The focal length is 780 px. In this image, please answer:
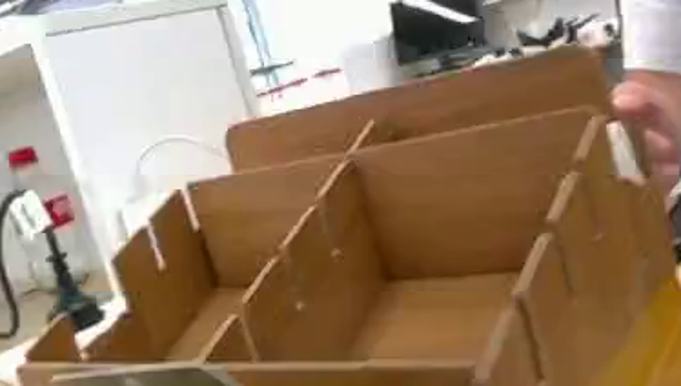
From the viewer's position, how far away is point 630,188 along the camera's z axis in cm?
22.7

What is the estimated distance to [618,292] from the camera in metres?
0.22

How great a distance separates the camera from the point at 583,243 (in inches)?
7.94

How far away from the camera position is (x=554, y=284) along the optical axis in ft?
0.62

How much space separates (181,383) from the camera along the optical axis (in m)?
0.16
